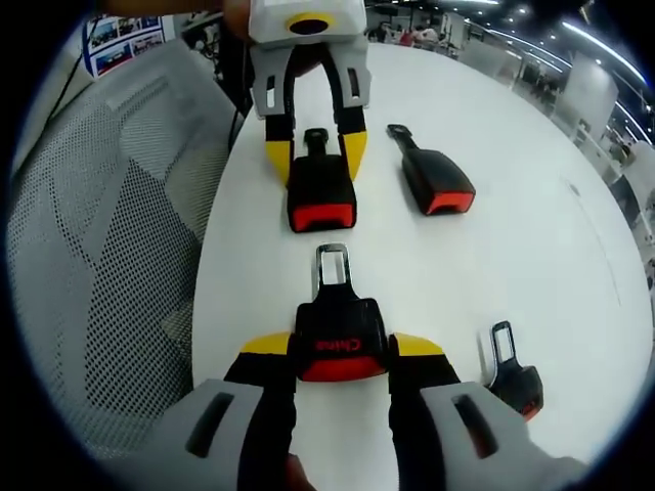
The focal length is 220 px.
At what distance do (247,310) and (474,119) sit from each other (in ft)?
1.535

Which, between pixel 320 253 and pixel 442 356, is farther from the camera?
pixel 320 253

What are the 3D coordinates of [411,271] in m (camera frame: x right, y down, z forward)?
(0.058, 0.019, 0.154)

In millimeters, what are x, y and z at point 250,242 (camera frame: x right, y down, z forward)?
(-68, -3, 167)

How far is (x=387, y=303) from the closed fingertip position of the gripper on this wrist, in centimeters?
4.3

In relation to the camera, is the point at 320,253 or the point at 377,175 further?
the point at 377,175

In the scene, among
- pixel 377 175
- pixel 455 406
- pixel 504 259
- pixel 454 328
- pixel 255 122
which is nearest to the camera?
pixel 455 406

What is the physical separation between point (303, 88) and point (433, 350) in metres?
0.477

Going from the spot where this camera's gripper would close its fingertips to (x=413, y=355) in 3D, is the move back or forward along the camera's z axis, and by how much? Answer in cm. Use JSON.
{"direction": "back", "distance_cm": 4.4}

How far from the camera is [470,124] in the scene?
0.941 feet

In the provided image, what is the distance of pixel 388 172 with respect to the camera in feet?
0.698

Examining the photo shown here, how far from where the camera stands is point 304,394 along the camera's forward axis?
10.9 centimetres

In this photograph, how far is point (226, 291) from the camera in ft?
0.475

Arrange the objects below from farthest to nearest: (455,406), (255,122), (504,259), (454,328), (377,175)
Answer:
(255,122) > (377,175) > (504,259) > (454,328) > (455,406)

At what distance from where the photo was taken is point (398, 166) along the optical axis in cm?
21.8

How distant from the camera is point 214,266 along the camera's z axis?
155mm

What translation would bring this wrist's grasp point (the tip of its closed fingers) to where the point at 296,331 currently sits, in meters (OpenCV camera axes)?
(-0.026, -0.013, -0.011)

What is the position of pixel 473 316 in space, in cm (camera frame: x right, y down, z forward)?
(10.4, 5.3, 13.3)

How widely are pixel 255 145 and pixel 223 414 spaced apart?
0.909 ft

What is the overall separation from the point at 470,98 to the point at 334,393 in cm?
61.9

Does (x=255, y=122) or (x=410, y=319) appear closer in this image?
(x=410, y=319)

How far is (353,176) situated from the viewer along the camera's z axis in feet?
0.611

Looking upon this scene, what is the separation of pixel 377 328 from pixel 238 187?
18.5 cm

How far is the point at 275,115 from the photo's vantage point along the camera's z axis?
146 millimetres

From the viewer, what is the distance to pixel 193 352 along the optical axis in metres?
0.118

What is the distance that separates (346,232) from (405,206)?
63 mm

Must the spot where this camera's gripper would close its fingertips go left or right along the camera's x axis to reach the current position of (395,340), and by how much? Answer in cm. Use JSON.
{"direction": "right", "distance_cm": 2.7}
